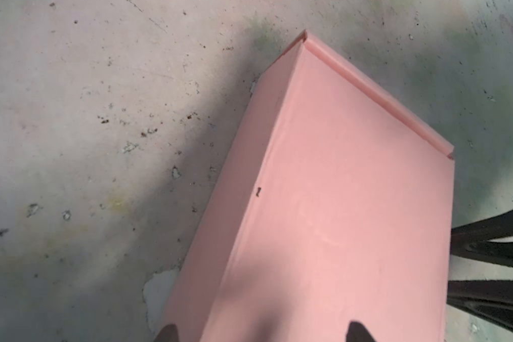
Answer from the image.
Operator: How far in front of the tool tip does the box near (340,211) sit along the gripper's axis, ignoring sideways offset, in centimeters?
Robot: Approximately 4.7 cm.
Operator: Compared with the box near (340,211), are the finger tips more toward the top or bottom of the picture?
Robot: The finger tips are nearer the bottom of the picture than the box near (340,211).
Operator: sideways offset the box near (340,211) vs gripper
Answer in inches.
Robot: About 1.3 in to the right, I think.
